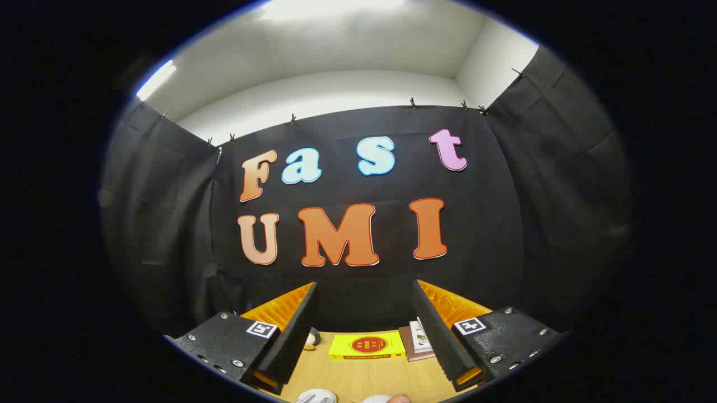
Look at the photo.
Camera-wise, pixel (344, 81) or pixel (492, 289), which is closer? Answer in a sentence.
Pixel (492, 289) is closer to the camera.

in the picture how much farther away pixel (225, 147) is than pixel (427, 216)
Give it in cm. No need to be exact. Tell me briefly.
Around 28cm, I think.

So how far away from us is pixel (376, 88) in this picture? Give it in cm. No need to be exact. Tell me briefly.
About 121cm from the camera.

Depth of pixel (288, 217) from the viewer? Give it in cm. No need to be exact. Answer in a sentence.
It's about 87cm away.

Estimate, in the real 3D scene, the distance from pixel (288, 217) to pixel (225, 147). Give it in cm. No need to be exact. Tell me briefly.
99cm or so.

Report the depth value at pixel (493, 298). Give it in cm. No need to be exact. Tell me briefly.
About 67cm from the camera.

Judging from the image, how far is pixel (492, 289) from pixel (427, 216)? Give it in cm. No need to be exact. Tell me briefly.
Approximately 57cm.

